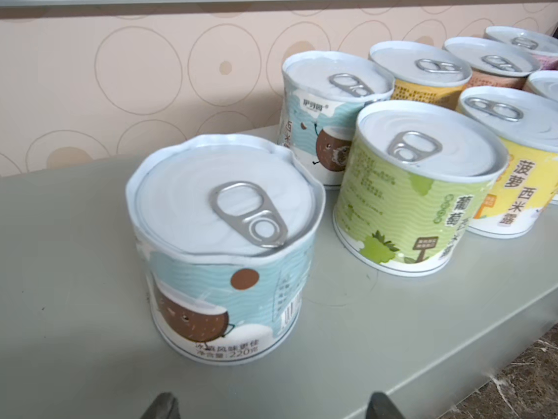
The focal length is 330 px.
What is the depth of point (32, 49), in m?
0.364
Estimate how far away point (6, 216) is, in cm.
19.2
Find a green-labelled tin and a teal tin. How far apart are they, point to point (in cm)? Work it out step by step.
Green-labelled tin: at (428, 160), depth ≈ 15.6 cm
Teal tin: at (224, 197), depth ≈ 12.3 cm
Gap across the image ≈ 9.3 cm
Depth gap = 15.6 − 12.3 = 3.3 cm
Total distance = √(gap across the image² + depth gap²) = √(9.3² + 3.3²) = 9.9 cm
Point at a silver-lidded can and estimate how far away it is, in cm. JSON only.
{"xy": [550, 51], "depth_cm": 29.6}
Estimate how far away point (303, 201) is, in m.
0.127
